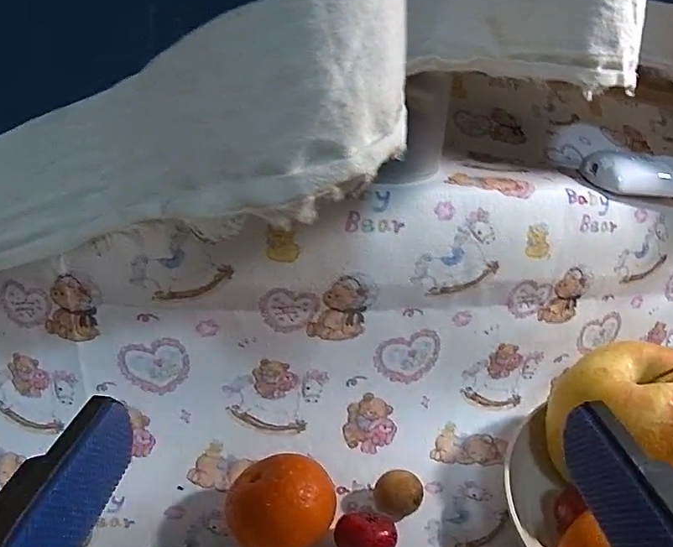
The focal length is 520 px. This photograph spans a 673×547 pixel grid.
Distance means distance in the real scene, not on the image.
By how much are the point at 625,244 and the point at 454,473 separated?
0.165 metres

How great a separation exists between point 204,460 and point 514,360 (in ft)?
0.601

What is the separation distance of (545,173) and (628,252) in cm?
7.1

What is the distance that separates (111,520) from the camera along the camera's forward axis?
0.213 metres

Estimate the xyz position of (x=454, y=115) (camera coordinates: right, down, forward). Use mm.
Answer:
(81, -108, 335)

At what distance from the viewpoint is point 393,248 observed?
0.786 ft

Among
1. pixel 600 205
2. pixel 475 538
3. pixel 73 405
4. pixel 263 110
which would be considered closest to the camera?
pixel 263 110

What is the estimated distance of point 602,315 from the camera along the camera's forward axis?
0.292 meters

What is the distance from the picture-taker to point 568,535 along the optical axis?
0.178 meters

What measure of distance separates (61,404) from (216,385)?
0.085 m

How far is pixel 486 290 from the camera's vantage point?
262mm

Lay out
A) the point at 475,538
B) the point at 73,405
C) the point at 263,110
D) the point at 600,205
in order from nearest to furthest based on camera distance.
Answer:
1. the point at 263,110
2. the point at 475,538
3. the point at 73,405
4. the point at 600,205

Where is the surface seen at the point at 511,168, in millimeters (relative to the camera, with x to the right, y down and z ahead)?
(104, -62, 290)

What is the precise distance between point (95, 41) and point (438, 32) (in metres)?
0.130

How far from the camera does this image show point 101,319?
0.228 meters

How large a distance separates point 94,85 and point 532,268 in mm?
224

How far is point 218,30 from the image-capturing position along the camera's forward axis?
4.24 inches

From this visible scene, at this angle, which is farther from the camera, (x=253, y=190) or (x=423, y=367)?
(x=423, y=367)

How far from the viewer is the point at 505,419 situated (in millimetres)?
291

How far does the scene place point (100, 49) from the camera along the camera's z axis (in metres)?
0.131

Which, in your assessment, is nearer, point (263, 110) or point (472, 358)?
point (263, 110)

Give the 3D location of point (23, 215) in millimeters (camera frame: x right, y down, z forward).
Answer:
(-102, -18, 146)

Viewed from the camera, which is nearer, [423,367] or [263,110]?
[263,110]
